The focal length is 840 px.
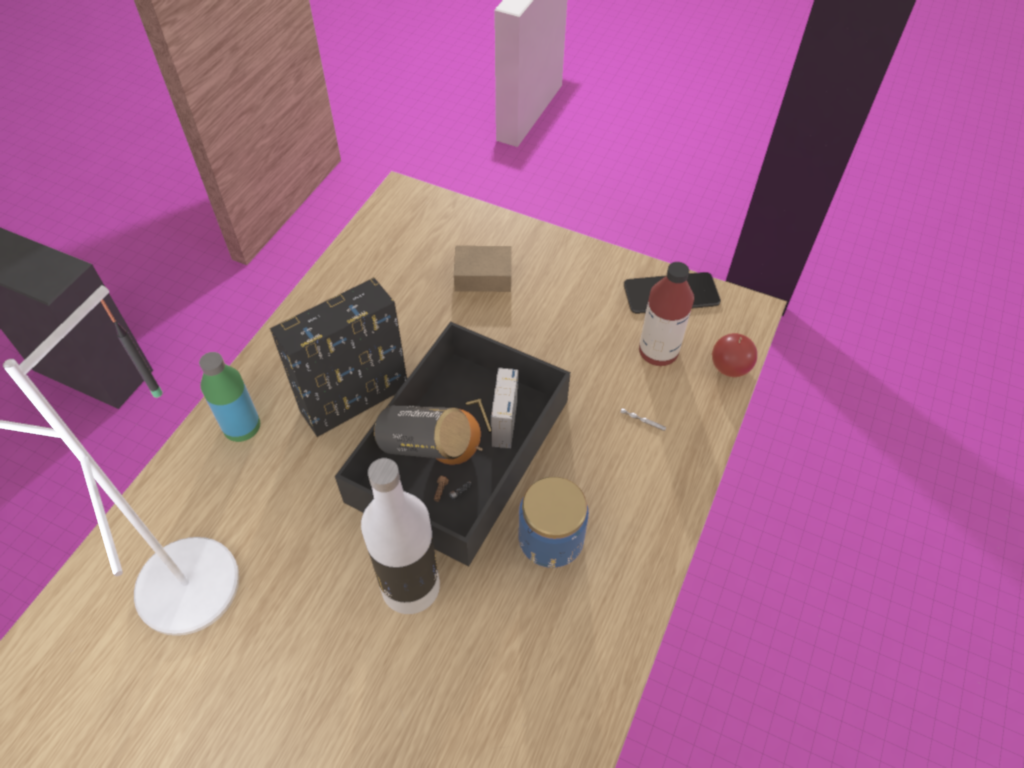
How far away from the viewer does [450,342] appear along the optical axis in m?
1.27

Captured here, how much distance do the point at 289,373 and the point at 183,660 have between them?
15.11 inches

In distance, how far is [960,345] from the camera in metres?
2.40

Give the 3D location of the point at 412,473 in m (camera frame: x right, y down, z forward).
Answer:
(-0.141, 0.127, 1.182)

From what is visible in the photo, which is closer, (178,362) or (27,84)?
(178,362)

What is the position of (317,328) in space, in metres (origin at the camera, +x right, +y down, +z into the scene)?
(-0.252, -0.072, 1.084)

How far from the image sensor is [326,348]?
1093 millimetres

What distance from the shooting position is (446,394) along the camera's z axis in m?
1.26

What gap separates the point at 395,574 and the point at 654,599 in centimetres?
34.5

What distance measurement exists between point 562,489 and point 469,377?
293 millimetres

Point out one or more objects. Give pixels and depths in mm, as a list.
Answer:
- pen (138, 360): 820 mm

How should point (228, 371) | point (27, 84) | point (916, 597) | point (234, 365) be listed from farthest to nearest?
point (27, 84), point (916, 597), point (234, 365), point (228, 371)

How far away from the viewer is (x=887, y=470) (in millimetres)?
2162

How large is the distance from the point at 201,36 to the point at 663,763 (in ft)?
6.52

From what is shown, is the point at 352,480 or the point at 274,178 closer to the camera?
the point at 352,480

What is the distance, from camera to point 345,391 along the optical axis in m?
1.18

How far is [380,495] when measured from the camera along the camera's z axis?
85.7 centimetres

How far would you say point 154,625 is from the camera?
3.419 feet
